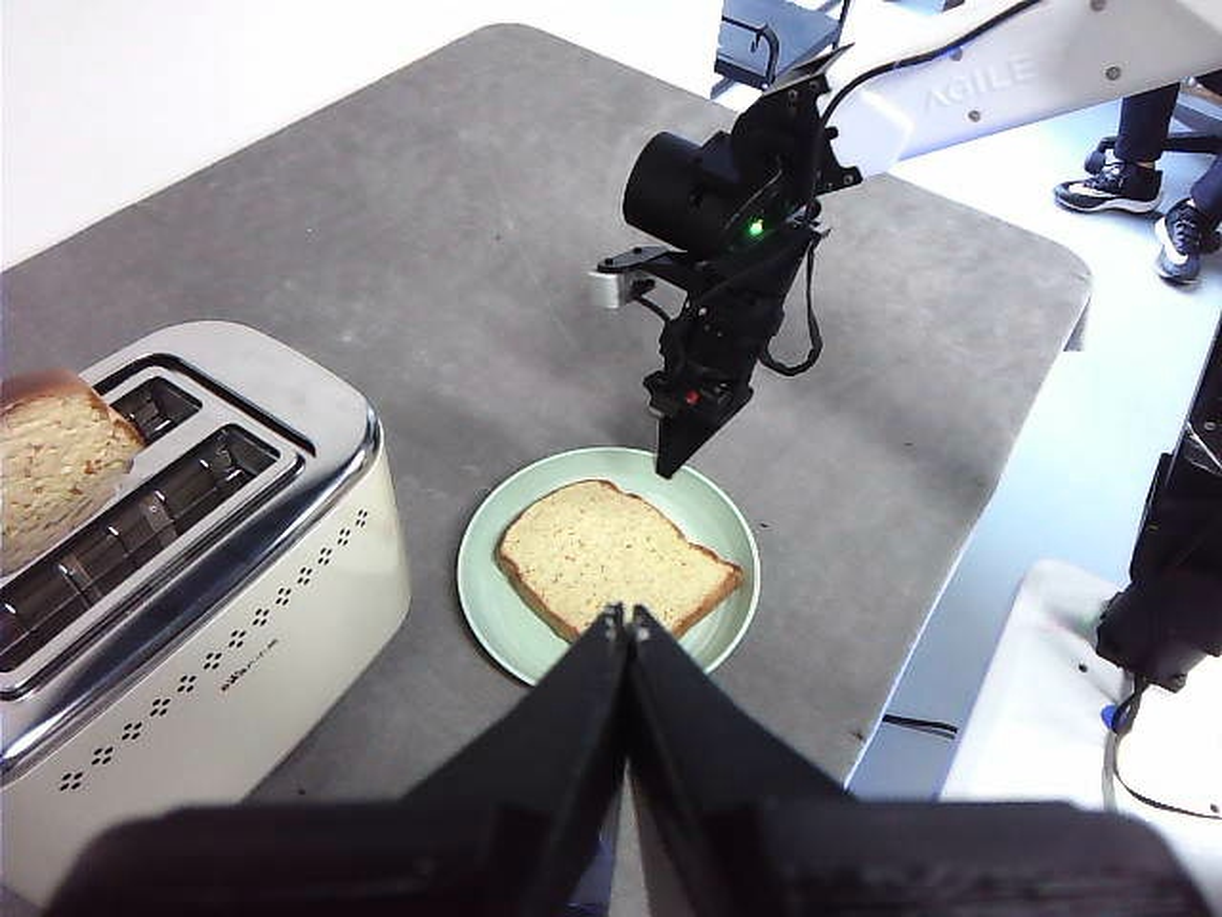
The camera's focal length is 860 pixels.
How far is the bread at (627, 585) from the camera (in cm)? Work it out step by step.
Real size ≈ 14.2 cm
Endpoints: (523, 512), (687, 628)
Size in pixels = √((687 - 523)² + (628 - 512)²) = 201 px
Distance from the camera = focal length × real size / size in pixels = 860 × 14.2 / 201 = 60.8 cm
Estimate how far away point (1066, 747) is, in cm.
54.0
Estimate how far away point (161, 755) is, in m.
0.385
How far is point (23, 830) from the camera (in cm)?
34.3
